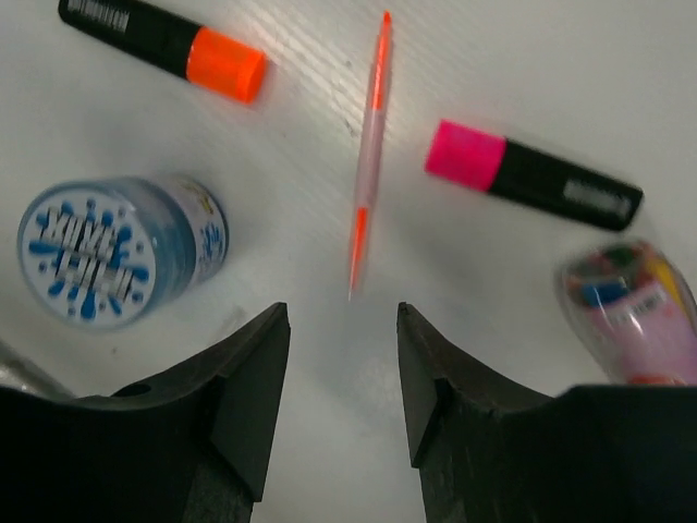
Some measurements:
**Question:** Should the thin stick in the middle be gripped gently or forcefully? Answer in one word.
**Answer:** Gently

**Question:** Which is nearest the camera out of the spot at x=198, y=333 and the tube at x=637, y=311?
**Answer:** The tube at x=637, y=311.

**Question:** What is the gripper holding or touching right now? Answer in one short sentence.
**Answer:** The gripper is not holding anything.

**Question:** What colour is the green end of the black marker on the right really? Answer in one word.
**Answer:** Pink

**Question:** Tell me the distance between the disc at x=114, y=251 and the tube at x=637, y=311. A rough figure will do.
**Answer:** Approximately 219 mm.

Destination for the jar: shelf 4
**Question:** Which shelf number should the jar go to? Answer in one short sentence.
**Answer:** The jar should go to shelf 4.

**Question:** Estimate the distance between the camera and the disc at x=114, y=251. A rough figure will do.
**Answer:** Approximately 171 mm.

